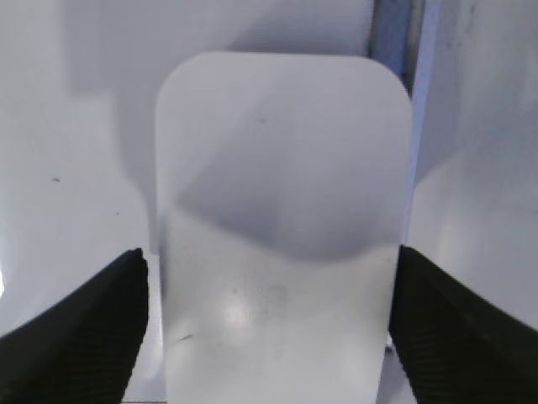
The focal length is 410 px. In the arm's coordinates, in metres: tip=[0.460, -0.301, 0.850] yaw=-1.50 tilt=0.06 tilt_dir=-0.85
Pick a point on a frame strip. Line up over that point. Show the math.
Frame strip: at (390, 25)
Spot straight below the gripper: (266, 273)
Offset right in the picture ≈ 0.036 m
Offset up in the picture ≈ 0.067 m
Picture right, in the arm's axes = (cos(yaw), sin(yaw)) = (cos(-1.50), sin(-1.50)) = (0.071, -0.997)
Picture up, in the arm's axes = (-sin(yaw), cos(yaw)) = (0.997, 0.071)
Move = offset right × picture right + offset up × picture up = 0.036 × (0.071, -0.997) + 0.067 × (0.997, 0.071) = (0.069, -0.031) m
Goal = tip + move = (0.460, -0.301) + (0.069, -0.031) = (0.529, -0.332) m
Distance to move = √(0.069² + (-0.031)²) = 0.076 m
Lined up to begin with (within 0.02 m)? 0.076 ≥ 0.02, so no
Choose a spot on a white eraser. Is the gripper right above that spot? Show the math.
White eraser: at (282, 168)
Spot straight below the gripper: (266, 273)
Offset right in the picture ≈ 0.002 m
Offset up in the picture ≈ 0.035 m
Picture right, in the arm's axes = (cos(yaw), sin(yaw)) = (cos(-1.50), sin(-1.50)) = (0.071, -0.997)
Picture up, in the arm's axes = (-sin(yaw), cos(yaw)) = (0.997, 0.071)
Move = offset right × picture right + offset up × picture up = 0.002 × (0.071, -0.997) + 0.035 × (0.997, 0.071) = (0.035, 0.000) m
Goal = tip + move = (0.460, -0.301) + (0.035, 0.000) = (0.495, -0.301) m
Distance to move = √(0.035² + 0.000²) = 0.035 m
Lined up (within 0.02 m)? 0.035 ≥ 0.02, so no
